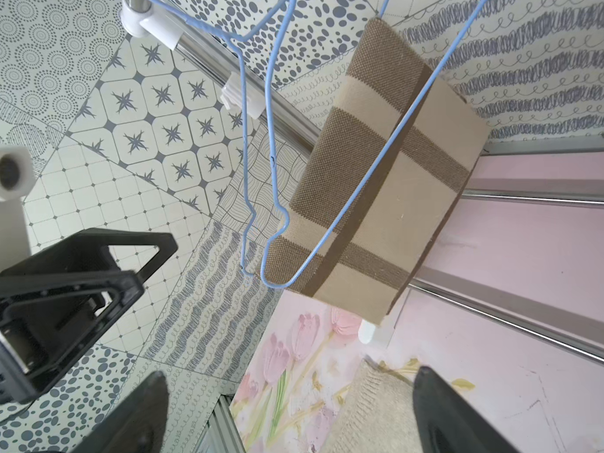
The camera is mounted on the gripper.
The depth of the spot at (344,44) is 49.3 centimetres.
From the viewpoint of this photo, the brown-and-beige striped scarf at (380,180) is 35.7 centimetres away.
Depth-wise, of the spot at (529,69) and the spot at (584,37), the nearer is the spot at (584,37).
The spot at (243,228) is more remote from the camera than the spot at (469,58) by 38.1 centimetres.
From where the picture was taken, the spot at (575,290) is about 36.6 centimetres away.
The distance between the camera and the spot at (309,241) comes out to 35.0 centimetres.
